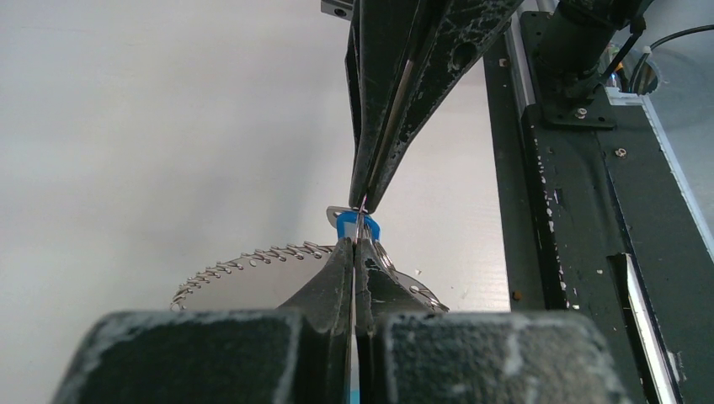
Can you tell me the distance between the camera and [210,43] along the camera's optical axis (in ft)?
1.498

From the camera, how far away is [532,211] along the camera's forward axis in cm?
33.1

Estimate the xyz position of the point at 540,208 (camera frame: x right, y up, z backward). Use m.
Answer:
(0.161, -0.003, -0.323)

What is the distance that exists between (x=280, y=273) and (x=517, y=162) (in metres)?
0.280

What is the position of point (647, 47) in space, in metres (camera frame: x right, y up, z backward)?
(0.330, 0.181, -0.414)

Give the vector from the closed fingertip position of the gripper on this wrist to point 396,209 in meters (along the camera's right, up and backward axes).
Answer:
(0.034, 0.013, -0.171)

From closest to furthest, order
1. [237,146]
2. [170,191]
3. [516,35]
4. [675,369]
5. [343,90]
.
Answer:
1. [675,369]
2. [170,191]
3. [237,146]
4. [343,90]
5. [516,35]

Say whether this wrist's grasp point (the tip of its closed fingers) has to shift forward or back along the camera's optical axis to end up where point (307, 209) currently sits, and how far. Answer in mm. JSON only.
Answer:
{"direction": "forward", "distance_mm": 172}

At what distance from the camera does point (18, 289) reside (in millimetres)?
286

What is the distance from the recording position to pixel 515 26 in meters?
0.450

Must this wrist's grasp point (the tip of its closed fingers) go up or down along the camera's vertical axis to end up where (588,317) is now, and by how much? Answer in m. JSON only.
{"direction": "down", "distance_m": 0.066}

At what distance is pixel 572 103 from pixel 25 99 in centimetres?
60.0

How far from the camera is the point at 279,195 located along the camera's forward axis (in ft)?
1.084

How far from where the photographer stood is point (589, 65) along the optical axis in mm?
375

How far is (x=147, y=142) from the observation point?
36.9cm

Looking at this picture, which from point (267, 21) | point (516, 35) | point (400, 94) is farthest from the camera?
point (267, 21)

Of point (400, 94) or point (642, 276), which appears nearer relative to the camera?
point (400, 94)

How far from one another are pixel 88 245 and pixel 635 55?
602mm

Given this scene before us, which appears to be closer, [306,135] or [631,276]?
[631,276]

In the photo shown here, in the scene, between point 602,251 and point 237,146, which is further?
point 237,146

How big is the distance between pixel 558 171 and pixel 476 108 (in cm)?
10.6

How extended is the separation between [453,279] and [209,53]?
0.391 m

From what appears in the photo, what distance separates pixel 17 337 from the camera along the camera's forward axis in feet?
0.874

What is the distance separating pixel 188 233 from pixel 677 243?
405 mm

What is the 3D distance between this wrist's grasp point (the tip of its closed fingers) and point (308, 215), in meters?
0.175

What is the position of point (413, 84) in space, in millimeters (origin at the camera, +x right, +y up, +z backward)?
(19, 43, -128)

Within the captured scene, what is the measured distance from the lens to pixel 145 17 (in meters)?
0.492
